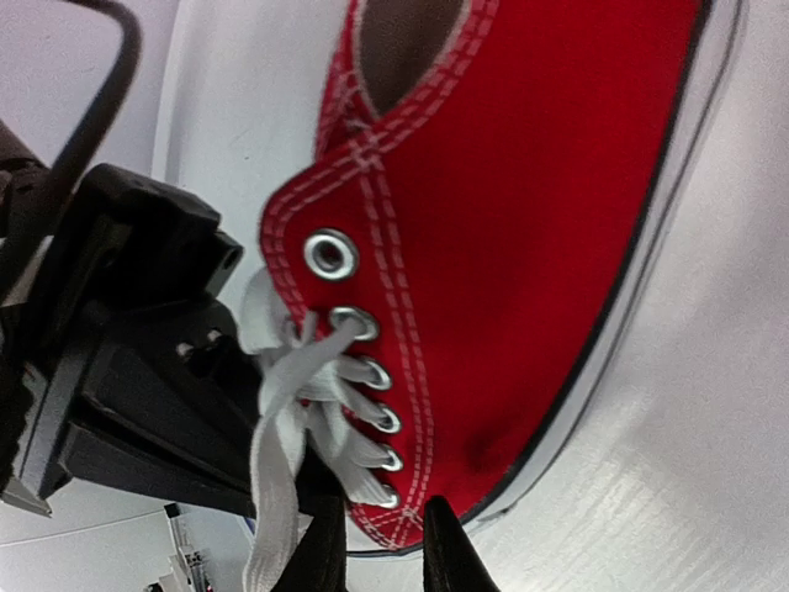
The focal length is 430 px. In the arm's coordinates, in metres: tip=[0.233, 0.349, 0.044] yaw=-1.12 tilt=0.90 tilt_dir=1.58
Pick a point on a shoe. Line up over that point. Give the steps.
Shoe: pixel (459, 253)
Going straight down, the gripper lands at: (433, 489)
Gap right in the picture ~ 0.020 m
Gap up in the picture ~ 0.062 m
Picture right, in the arm's axes = (cos(yaw), sin(yaw)) = (cos(-1.12), sin(-1.12)) = (0.436, -0.900)
Picture up, in the arm's axes = (-sin(yaw), cos(yaw)) = (0.900, 0.436)
Move = gap right * picture right + gap up * picture up = 0.020 * (0.436, -0.900) + 0.062 * (0.900, 0.436) = (0.065, 0.009) m
Target = tip + move = (0.233, 0.349) + (0.065, 0.009) = (0.298, 0.358) m
Distance to move = sqrt(0.065**2 + 0.009**2) = 0.066 m
Lined up before the move (within 0.02 m)? 0.066 >= 0.02, so no
